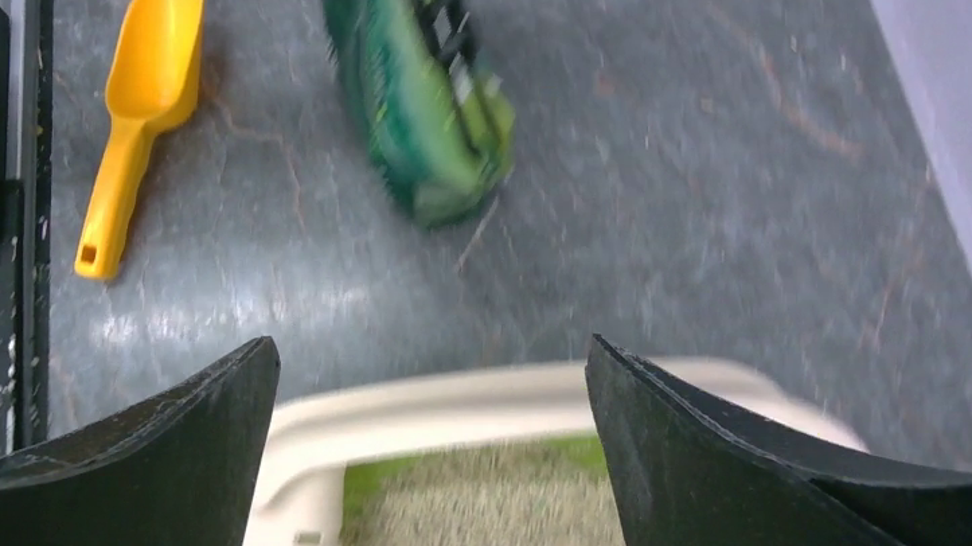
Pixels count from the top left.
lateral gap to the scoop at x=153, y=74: Left: 8 inches
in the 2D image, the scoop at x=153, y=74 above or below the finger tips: Above
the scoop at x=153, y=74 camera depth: 17 inches
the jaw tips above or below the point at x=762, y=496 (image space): Above
